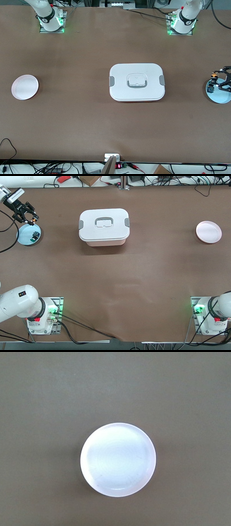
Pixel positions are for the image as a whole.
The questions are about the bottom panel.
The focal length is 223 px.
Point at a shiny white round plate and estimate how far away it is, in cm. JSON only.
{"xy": [118, 460], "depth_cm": 55.9}
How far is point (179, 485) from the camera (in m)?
0.581
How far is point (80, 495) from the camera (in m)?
0.584
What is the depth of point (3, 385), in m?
0.514
